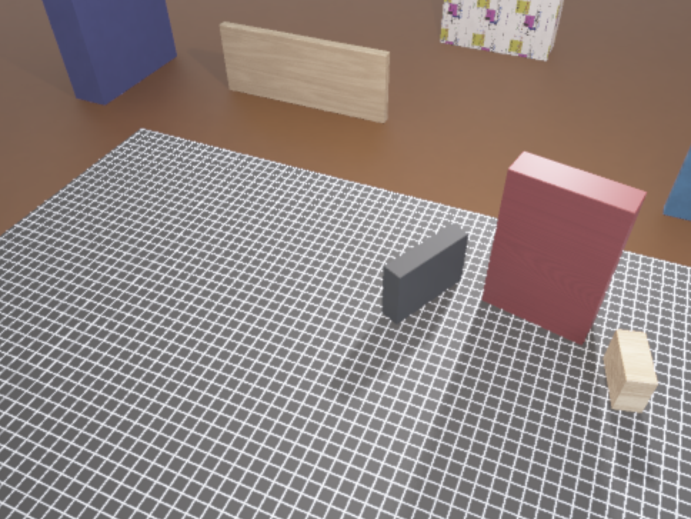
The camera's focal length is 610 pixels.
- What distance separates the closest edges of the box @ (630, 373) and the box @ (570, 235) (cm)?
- 2.7 cm
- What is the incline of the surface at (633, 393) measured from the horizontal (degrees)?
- 90 deg
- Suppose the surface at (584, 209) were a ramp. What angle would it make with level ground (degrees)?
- 90 deg
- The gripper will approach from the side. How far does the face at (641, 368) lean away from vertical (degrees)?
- 90 deg
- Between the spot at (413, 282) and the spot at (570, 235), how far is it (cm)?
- 18.7 cm
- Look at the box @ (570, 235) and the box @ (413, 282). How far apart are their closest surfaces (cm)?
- 3.8 cm
